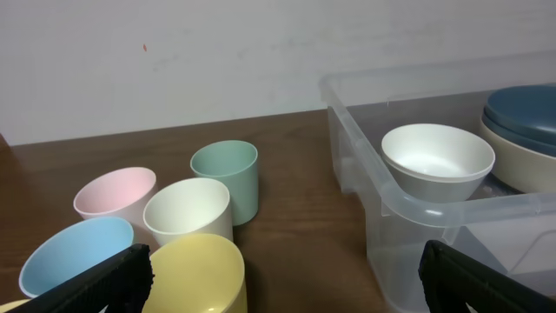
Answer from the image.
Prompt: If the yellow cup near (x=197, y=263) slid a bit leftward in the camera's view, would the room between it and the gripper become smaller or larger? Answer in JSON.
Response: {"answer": "larger"}

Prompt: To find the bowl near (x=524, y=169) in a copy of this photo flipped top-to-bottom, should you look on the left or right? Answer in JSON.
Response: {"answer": "right"}

